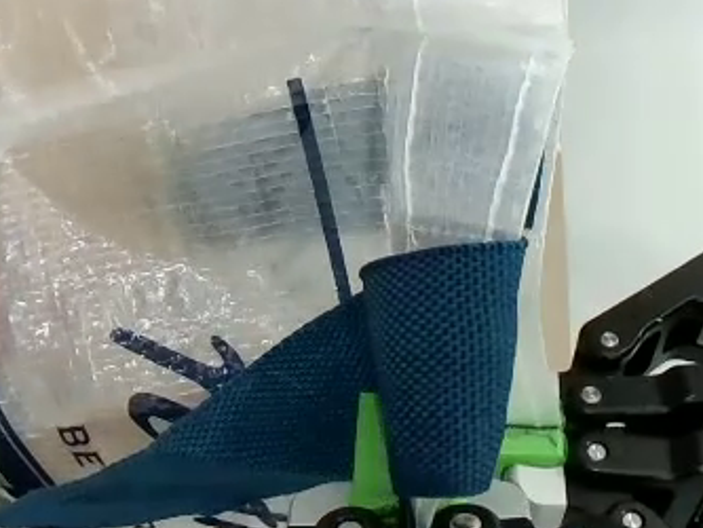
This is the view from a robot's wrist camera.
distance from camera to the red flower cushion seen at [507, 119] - not in the image
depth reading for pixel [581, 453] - 6.3 inches
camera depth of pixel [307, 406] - 5.2 inches
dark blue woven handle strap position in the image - [410, 400]
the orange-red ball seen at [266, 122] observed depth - orange-red ball not found
